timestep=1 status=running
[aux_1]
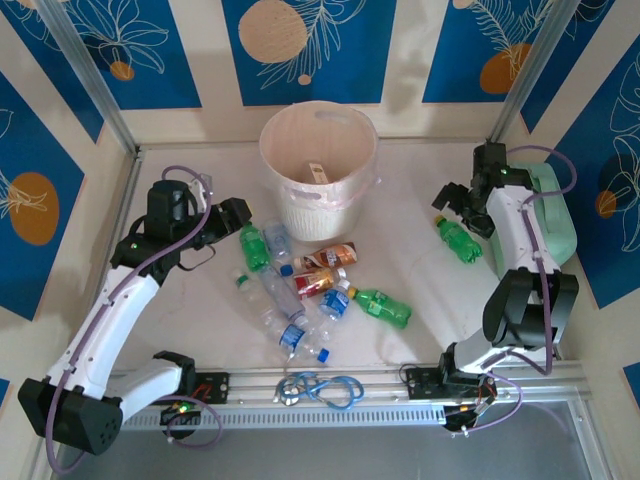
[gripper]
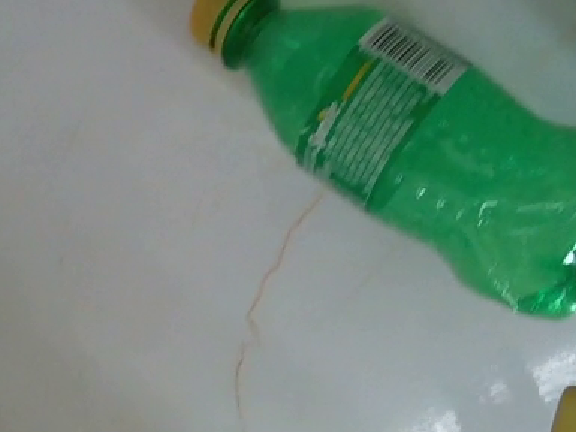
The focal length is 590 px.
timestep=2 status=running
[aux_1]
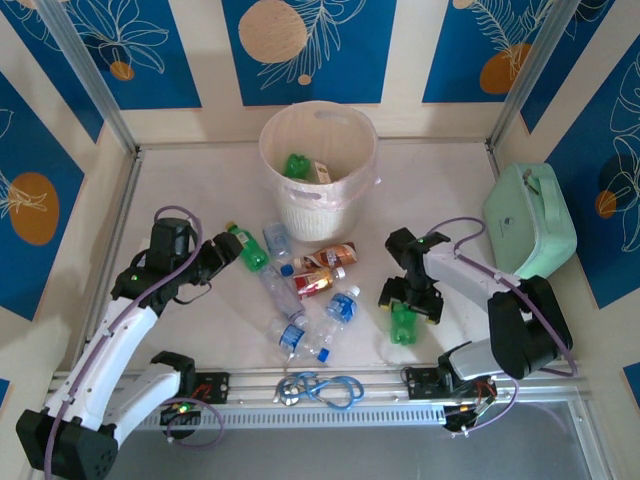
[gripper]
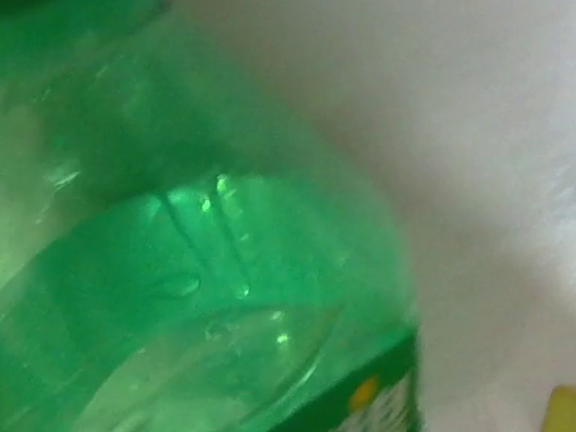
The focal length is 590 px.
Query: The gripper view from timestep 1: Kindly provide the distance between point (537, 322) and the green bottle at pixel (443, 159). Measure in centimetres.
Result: Approx. 10.4 cm.
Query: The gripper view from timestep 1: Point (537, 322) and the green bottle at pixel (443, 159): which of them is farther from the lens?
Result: Point (537, 322).
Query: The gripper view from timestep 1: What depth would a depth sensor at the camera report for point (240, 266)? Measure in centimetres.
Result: Approx. 25.4 cm.
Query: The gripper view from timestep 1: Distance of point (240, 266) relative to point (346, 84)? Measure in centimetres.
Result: Approx. 10.4 cm.
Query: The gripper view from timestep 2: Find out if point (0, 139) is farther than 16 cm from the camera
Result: No.
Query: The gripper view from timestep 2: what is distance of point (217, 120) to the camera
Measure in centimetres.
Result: Approx. 9.2 cm.
